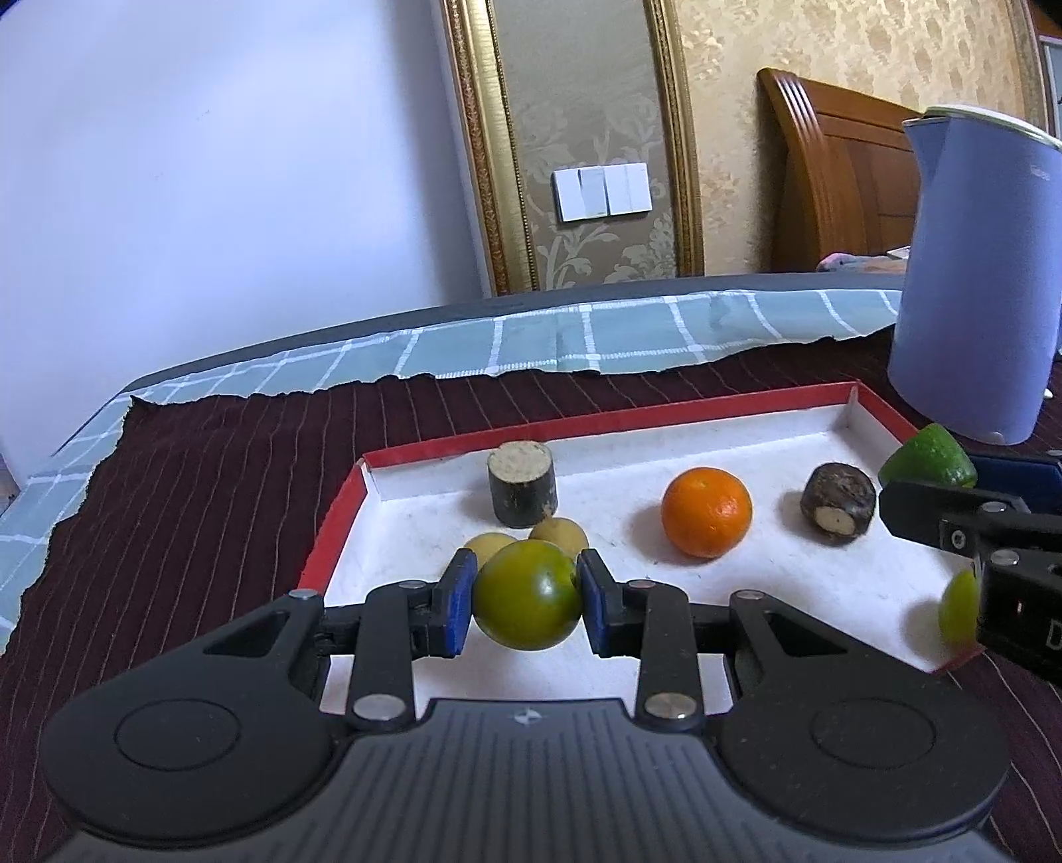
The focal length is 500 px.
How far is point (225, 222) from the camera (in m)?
0.696
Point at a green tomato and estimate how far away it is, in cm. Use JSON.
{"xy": [525, 597], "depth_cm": 12.6}
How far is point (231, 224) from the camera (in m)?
0.702
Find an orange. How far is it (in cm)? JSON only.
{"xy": [705, 508], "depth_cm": 20.7}
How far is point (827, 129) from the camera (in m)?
0.758
